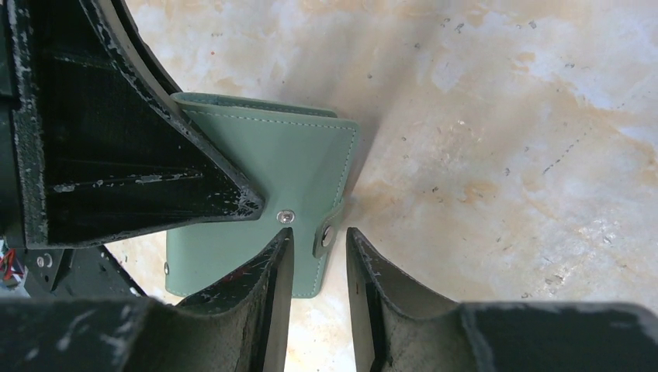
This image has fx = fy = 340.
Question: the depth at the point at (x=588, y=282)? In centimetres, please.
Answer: ~14 centimetres

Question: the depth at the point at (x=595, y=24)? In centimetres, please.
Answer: ~13 centimetres

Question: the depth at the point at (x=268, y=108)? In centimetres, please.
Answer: ~14 centimetres

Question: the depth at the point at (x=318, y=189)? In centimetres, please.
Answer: ~16 centimetres

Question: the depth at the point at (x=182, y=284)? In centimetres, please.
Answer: ~16 centimetres

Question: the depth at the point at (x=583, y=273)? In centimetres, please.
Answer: ~14 centimetres

